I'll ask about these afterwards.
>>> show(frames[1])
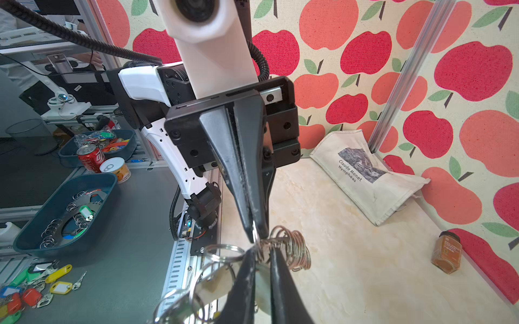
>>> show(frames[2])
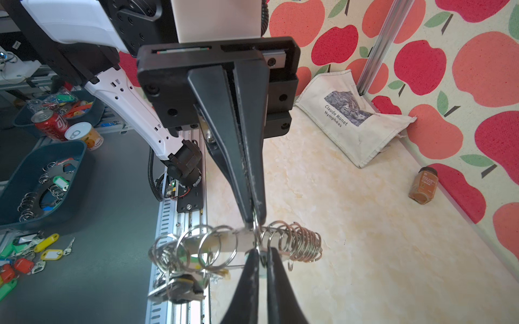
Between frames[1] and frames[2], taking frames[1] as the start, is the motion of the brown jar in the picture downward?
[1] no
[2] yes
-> [1]
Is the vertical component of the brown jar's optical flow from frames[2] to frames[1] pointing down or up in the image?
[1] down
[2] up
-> [1]
